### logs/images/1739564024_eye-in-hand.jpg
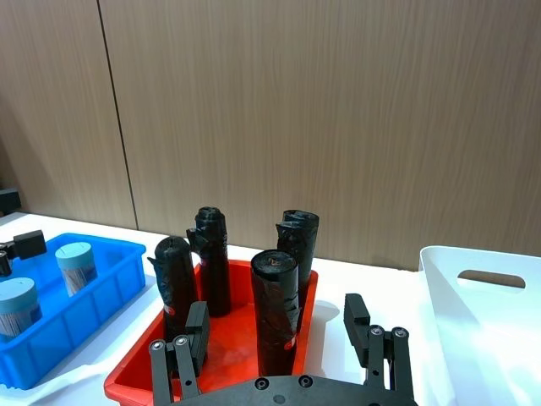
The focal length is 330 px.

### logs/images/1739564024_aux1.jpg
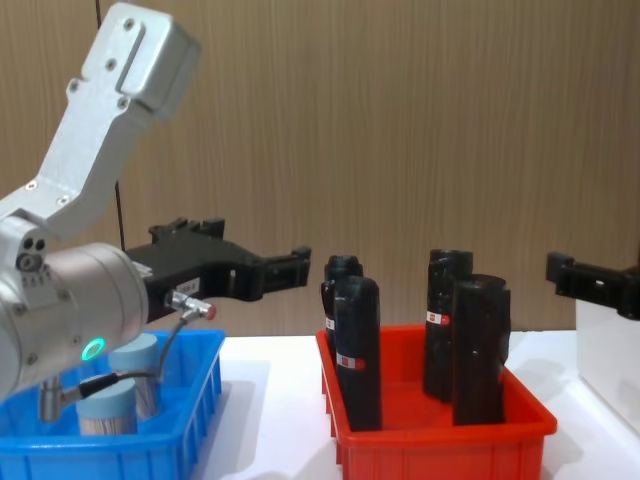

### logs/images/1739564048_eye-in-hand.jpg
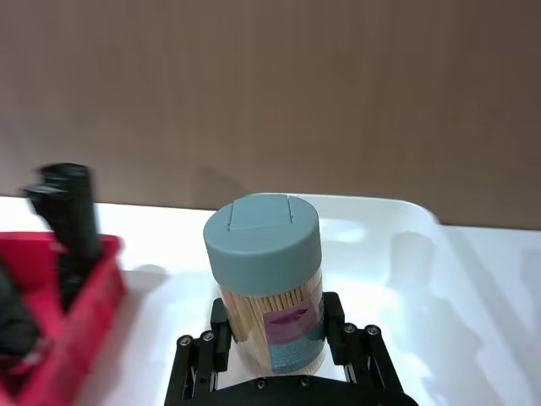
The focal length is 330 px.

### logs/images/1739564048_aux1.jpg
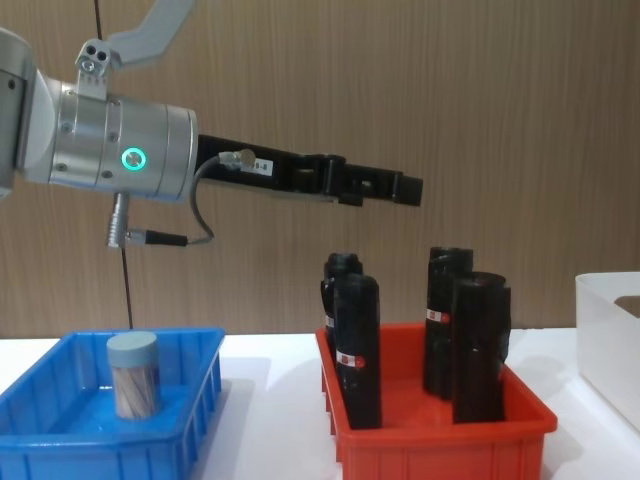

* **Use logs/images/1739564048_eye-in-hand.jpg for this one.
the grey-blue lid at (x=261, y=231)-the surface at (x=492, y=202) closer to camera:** the grey-blue lid at (x=261, y=231)
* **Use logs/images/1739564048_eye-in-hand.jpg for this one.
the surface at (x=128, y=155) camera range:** 49.2 centimetres
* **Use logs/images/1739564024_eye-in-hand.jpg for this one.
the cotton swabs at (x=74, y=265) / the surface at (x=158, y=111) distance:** 31.8 centimetres
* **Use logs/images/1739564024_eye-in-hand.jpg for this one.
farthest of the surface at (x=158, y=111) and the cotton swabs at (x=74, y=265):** the surface at (x=158, y=111)
